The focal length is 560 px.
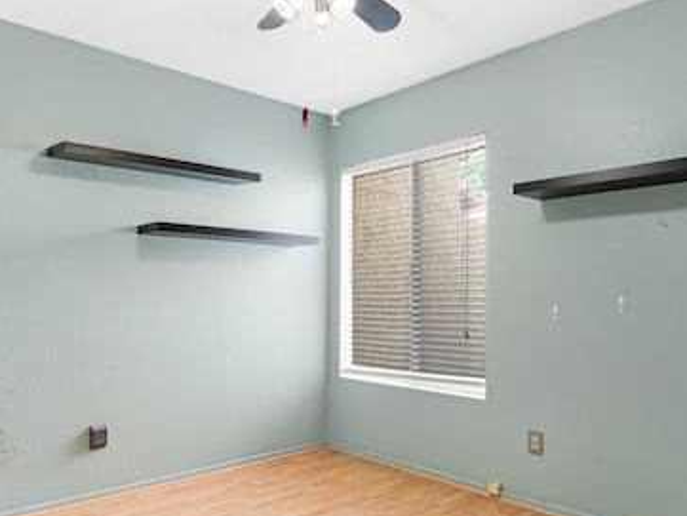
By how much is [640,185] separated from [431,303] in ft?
4.88

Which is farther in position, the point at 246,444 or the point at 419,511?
the point at 246,444

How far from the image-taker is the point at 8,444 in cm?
283

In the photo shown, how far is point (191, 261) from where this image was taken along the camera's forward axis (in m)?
3.59

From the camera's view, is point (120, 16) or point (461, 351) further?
point (461, 351)

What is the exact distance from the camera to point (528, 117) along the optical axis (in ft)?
10.6

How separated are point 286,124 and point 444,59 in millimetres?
1264

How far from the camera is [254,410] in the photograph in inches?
150

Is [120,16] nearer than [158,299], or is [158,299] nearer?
[120,16]

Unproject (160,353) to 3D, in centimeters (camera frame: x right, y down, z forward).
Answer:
(-112, 59, 341)

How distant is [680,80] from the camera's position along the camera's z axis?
2674 millimetres

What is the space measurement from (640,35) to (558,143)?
0.61m

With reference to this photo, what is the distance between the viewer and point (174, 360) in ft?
11.4

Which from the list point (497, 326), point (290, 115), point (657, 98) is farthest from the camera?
point (290, 115)

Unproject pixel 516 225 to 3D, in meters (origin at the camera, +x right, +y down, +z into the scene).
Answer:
(0.98, -0.18, 3.22)

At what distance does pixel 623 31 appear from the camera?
9.39ft

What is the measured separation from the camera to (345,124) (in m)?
4.32

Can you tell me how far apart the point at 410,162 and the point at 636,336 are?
6.19 ft

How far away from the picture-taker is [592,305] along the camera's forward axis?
2.88 meters

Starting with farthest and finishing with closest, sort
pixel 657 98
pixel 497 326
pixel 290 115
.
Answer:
1. pixel 290 115
2. pixel 497 326
3. pixel 657 98

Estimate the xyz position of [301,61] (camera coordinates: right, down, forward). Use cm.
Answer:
(-25, -117, 343)

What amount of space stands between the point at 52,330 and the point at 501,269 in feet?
8.29

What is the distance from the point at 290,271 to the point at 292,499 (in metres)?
1.62
